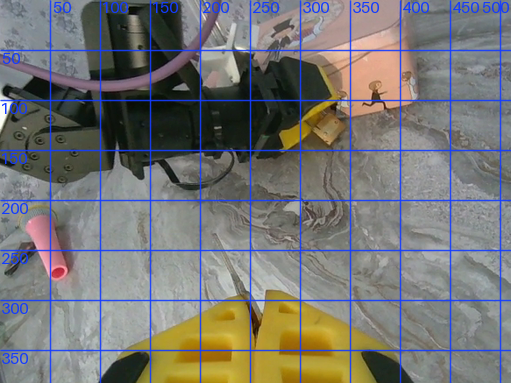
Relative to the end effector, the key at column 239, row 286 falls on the left.
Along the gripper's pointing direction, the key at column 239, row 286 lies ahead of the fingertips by 157 mm.
